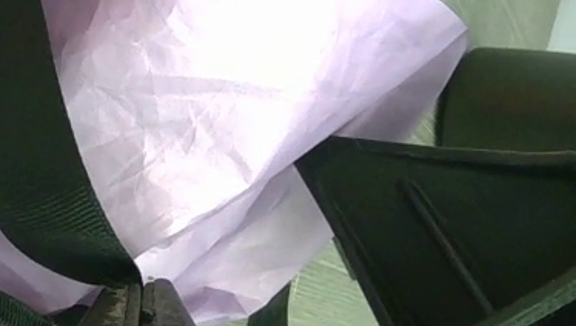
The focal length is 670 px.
- Is pixel (191, 83) further back in the scene than pixel (547, 216)?
1: Yes
2: No
- 2
- If I'm looking through this camera, how far away is pixel (321, 246)?
1: 0.112 meters
2: 0.074 meters
3: 0.170 meters
4: 0.259 meters
- 4
- I'd like to know which is nearer the camera: pixel (413, 294) or pixel (447, 143).
1: pixel (413, 294)
2: pixel (447, 143)
- 1
- distance from camera to pixel (387, 116)?
1: 0.103 meters
2: 0.054 meters
3: 0.028 meters
4: 0.197 meters
- 4
